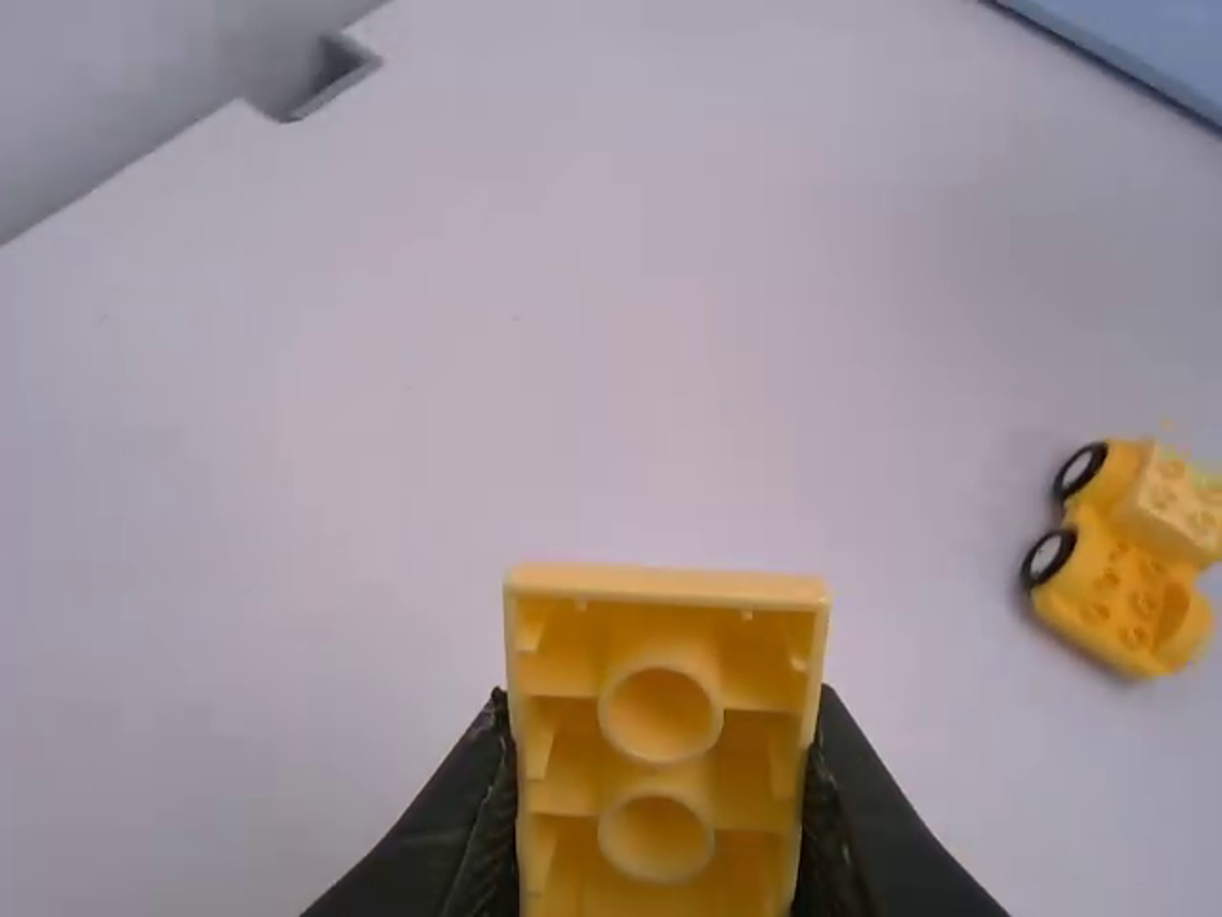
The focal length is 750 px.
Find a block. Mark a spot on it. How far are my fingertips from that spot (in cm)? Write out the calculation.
Where the fingertips would meet: pixel (631, 736), depth ≈ 9.5 cm
Block: pixel (659, 736), depth ≈ 7.8 cm
Ahead = object depth − fingertip depth = 7.8 − 9.5 = -1.7 cm
Right of the fingertips ≈ 0.3 cm
Down from the fingertips ≈ -0.6 cm
Total distance = √(ahead² + right² + down²) = √((-1.7)² + 0.3² + (-0.6)²) = 1.8 cm
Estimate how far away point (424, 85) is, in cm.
36.7
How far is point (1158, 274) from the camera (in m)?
0.395
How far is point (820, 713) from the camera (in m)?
0.084
